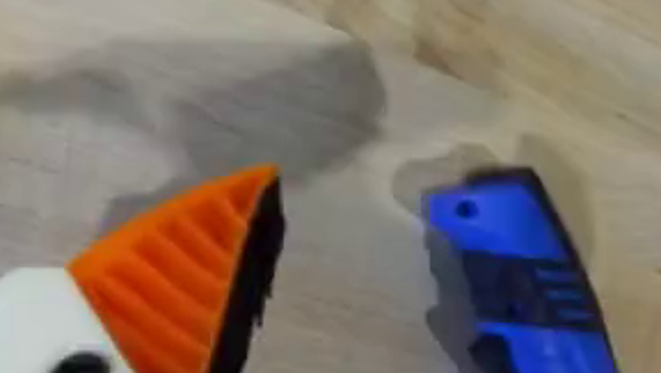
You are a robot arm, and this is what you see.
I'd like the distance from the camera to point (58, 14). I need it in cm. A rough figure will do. I'd estimate 28 centimeters.
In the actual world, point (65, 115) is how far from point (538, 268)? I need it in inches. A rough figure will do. It's about 6 inches.
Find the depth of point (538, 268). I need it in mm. That's 265 millimeters.
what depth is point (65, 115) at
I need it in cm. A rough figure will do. Close to 28 centimeters.
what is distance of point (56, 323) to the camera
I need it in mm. Estimated at 132 millimeters.
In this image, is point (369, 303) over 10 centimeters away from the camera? Yep
